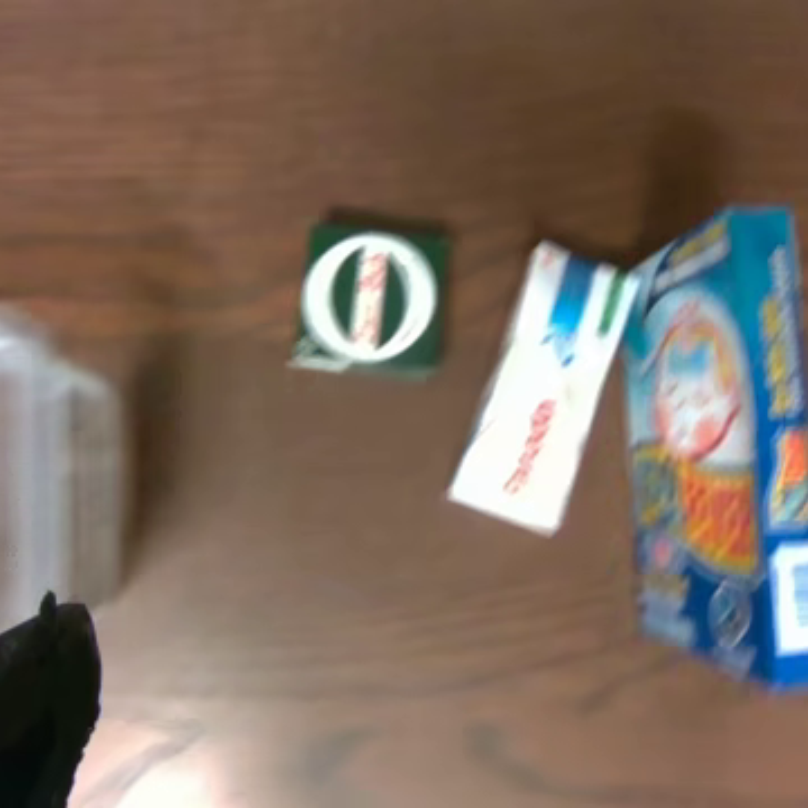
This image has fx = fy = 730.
Find the distance between the blue box near [735, 595] and the camera. Tell me briefly. 26.5 cm or so.
How wide is the green box near [375, 277] from the gripper's point of view? Tell me briefly. Close to 6.3 cm.
Can you estimate how far the blue box near [735, 595] is from the green box near [375, 277]? Tell me briefly. Roughly 19.6 cm.
